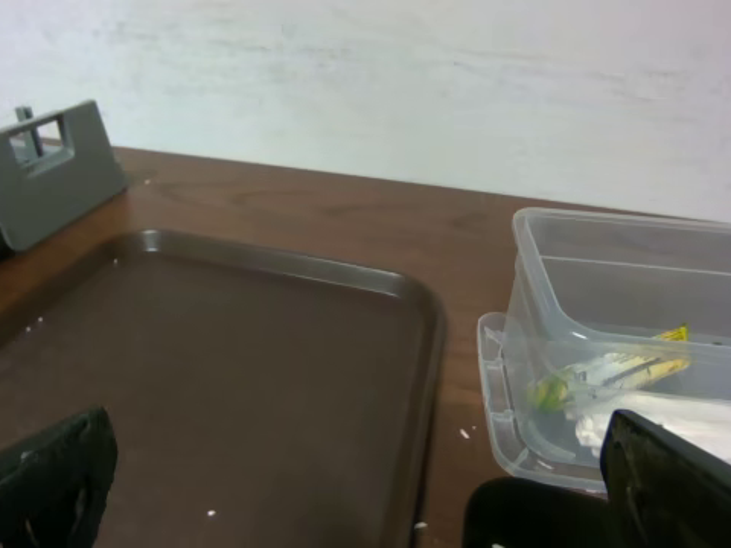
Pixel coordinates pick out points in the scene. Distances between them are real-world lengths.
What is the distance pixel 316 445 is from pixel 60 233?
33.9 centimetres

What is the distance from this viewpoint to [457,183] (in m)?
0.590

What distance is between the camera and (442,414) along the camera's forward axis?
30.7cm

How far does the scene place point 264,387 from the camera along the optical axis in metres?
0.310

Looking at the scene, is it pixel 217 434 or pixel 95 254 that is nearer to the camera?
pixel 217 434

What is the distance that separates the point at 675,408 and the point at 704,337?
13.9 centimetres

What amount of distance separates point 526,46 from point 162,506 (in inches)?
19.99

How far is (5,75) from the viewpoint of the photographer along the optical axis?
0.621 m

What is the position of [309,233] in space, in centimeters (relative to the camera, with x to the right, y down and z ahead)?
(-5.4, -3.9, 48.1)

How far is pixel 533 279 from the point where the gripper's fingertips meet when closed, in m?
0.188

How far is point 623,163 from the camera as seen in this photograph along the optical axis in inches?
21.47

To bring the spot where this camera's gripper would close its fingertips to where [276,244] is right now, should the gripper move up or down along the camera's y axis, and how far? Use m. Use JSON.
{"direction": "up", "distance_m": 0.062}

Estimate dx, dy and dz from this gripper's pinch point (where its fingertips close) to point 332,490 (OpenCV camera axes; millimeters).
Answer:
(-14, 78, 159)

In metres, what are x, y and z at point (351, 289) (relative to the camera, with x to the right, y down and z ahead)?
(-0.012, 0.013, 0.403)

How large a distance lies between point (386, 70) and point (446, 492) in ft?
1.433

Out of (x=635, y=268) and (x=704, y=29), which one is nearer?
(x=635, y=268)

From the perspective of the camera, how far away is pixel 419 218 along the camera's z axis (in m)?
0.524

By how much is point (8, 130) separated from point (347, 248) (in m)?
0.300

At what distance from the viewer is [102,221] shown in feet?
1.562

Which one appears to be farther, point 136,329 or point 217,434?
point 136,329

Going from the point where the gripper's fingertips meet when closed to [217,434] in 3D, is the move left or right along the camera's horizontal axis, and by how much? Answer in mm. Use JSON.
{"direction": "left", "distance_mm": 81}

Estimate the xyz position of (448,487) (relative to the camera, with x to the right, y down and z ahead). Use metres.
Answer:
(0.044, 0.114, 0.265)

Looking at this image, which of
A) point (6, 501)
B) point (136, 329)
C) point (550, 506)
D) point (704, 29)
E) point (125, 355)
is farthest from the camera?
point (704, 29)

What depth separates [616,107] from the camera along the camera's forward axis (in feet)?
1.698

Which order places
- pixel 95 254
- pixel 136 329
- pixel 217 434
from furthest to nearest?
pixel 95 254 → pixel 136 329 → pixel 217 434

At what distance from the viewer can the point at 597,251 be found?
0.322 metres

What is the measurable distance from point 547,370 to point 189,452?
0.632ft
